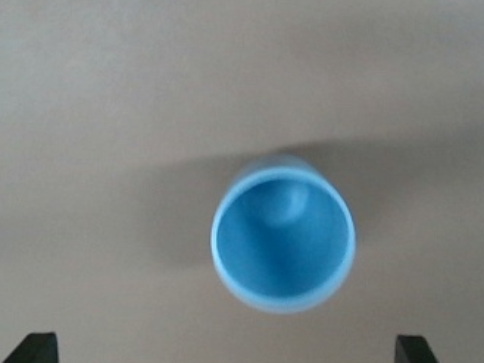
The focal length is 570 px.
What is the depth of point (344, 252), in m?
0.313
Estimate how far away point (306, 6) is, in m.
0.379
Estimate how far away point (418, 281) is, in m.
0.417
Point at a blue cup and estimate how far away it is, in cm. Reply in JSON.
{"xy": [281, 227], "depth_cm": 40.1}
